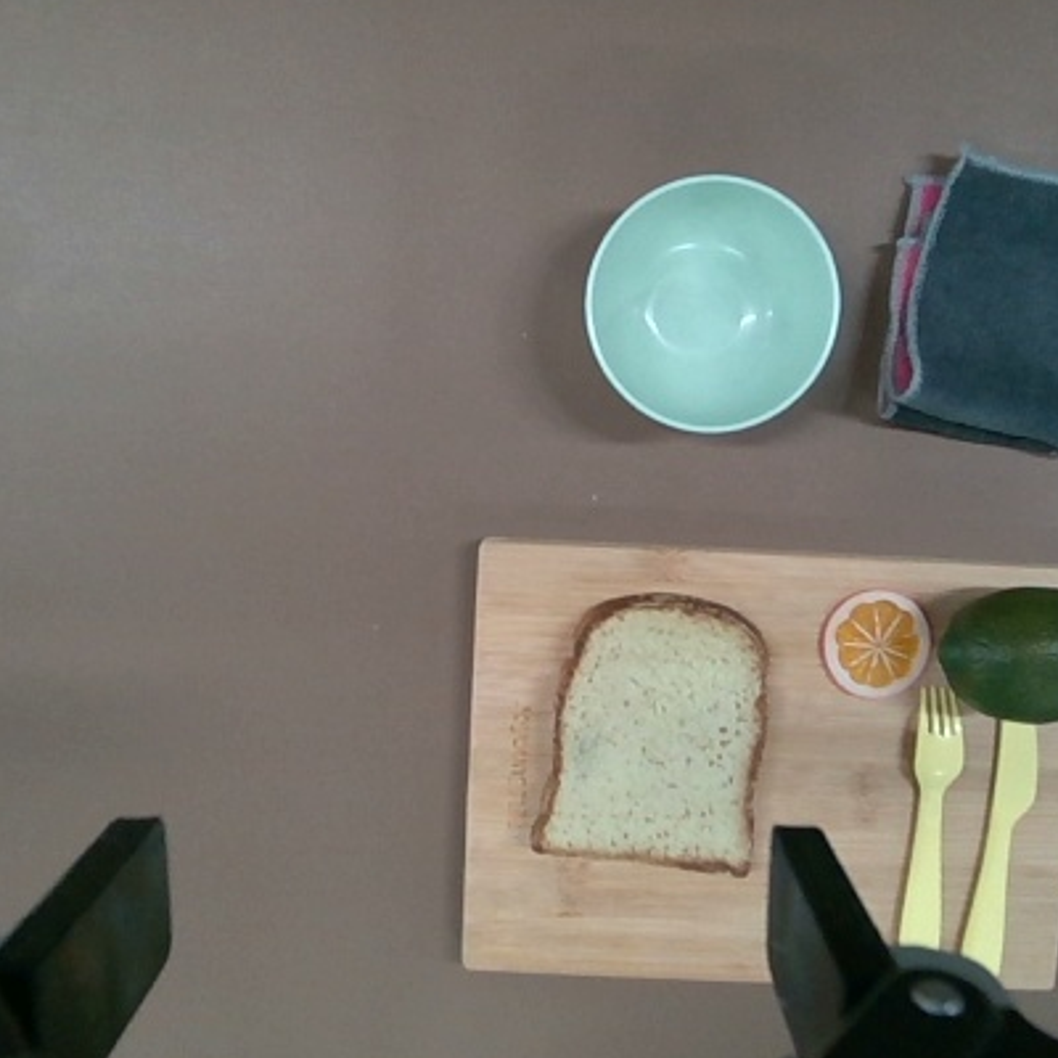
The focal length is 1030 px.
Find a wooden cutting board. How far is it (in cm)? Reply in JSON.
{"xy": [567, 916], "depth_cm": 55.5}
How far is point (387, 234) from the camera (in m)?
0.529
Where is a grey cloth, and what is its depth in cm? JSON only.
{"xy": [1011, 255], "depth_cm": 51.4}
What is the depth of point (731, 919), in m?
0.556
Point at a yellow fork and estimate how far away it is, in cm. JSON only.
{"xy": [937, 765], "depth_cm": 53.6}
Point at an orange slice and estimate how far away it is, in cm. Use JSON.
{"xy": [876, 638], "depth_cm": 53.3}
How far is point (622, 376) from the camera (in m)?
0.497
